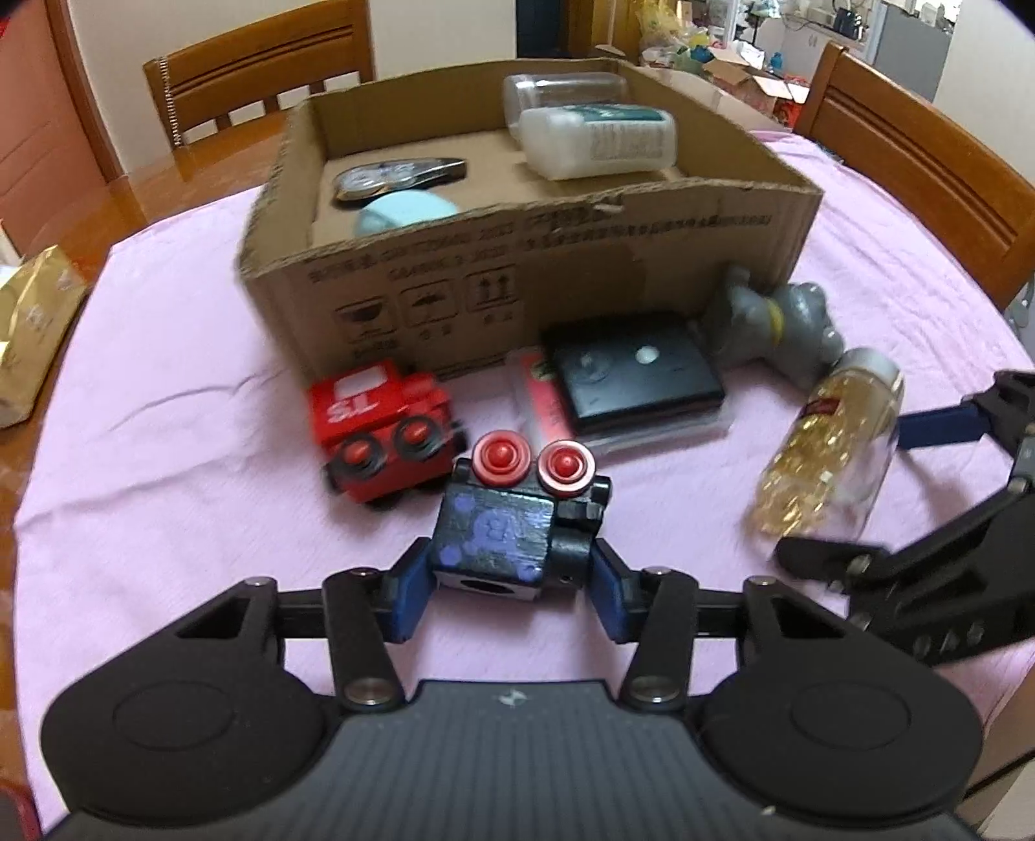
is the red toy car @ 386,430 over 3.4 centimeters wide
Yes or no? yes
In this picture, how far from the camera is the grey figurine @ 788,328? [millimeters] 181 millimeters
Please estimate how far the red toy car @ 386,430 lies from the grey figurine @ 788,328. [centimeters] 17.1 centimeters
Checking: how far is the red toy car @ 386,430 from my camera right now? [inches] 6.4 inches
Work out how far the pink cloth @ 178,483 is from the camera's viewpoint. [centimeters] 17.6 centimeters
